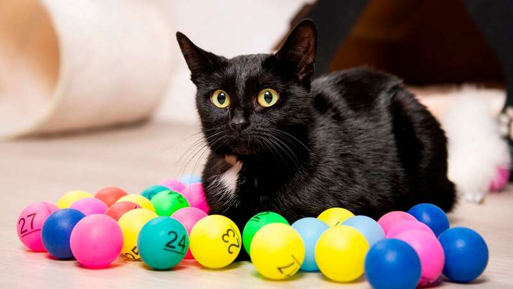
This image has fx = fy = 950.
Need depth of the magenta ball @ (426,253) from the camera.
0.67 meters.

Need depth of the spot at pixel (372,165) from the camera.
0.82 meters.

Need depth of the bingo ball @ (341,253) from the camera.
0.67 meters.

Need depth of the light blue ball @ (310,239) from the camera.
0.71 meters.

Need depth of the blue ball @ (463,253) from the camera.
0.67 meters.

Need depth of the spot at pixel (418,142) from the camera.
0.87 meters.

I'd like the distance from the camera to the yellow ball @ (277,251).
0.67 meters.

